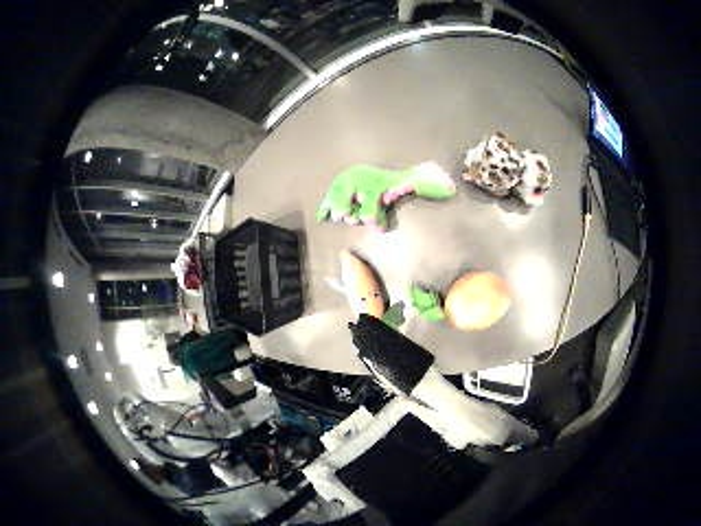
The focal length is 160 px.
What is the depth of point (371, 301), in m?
0.29
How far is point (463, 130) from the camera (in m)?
0.24
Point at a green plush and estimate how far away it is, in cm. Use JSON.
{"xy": [362, 191], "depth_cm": 29.3}
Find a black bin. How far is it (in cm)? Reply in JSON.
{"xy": [253, 266], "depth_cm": 60.2}
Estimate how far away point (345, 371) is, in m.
0.38
